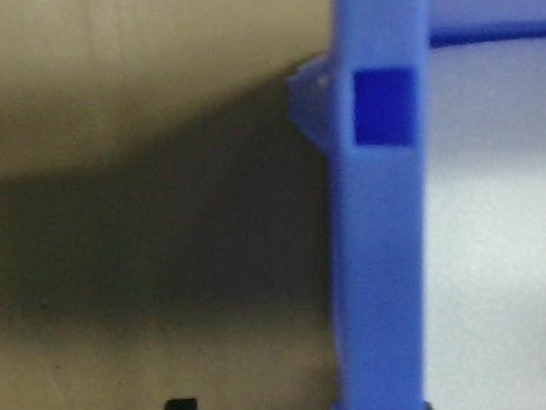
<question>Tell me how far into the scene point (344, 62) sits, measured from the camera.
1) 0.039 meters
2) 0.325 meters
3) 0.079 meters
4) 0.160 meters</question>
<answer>3</answer>
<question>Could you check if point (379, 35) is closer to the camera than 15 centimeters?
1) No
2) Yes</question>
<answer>2</answer>
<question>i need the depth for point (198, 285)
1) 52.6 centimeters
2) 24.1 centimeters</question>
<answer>2</answer>
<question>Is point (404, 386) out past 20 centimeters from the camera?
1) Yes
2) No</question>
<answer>2</answer>
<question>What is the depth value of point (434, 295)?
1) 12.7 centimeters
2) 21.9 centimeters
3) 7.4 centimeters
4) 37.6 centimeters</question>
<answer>2</answer>
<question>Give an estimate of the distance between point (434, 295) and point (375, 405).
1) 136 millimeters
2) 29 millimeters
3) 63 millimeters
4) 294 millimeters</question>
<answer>1</answer>
